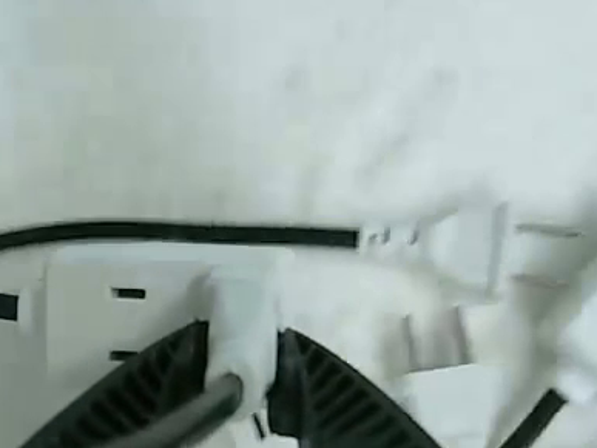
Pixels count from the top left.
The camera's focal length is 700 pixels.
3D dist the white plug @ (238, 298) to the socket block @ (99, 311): 0.032 metres
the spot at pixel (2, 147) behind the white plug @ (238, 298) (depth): 0.072 metres
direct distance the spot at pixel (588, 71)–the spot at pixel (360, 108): 0.062 metres
